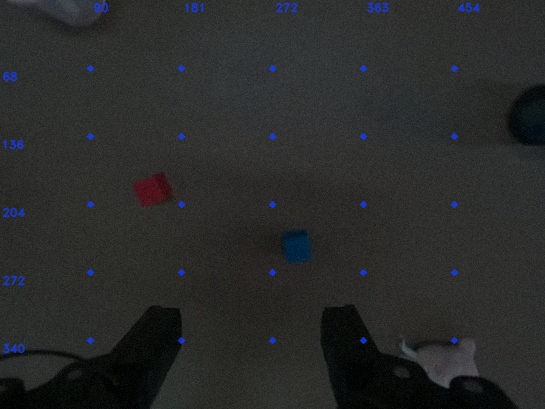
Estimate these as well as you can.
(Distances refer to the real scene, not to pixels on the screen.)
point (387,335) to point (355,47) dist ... 44.4 centimeters
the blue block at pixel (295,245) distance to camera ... 46.4 centimeters
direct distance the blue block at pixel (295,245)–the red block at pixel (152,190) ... 21.2 centimeters
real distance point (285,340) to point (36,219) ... 43.0 centimeters
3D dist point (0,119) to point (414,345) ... 71.2 centimeters
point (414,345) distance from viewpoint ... 54.5 centimeters
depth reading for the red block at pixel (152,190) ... 44.6 centimeters
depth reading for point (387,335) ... 54.1 centimeters
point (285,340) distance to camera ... 54.4 centimeters
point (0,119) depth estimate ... 45.2 centimeters
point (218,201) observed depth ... 48.2 centimeters
